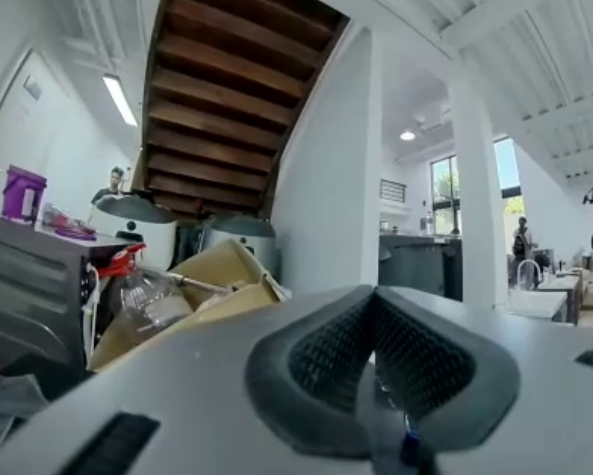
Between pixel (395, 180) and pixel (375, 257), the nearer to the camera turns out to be pixel (375, 257).
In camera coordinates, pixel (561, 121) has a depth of 126.6 centimeters.
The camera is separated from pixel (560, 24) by 43.8 centimeters.
